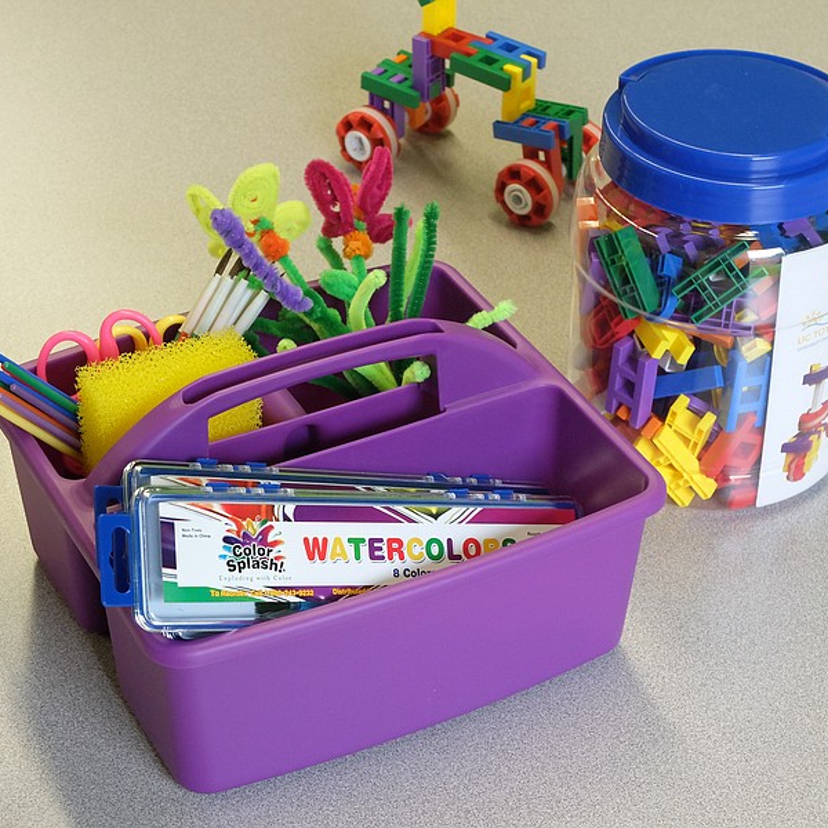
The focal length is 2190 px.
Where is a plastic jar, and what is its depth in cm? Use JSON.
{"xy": [723, 269], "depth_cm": 105.1}
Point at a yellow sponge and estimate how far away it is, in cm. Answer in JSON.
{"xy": [155, 385], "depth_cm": 99.2}
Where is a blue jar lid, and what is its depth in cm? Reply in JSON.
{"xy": [733, 135], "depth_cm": 103.6}
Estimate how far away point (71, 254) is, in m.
1.28
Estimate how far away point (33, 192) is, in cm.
133.8
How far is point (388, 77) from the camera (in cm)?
135.6
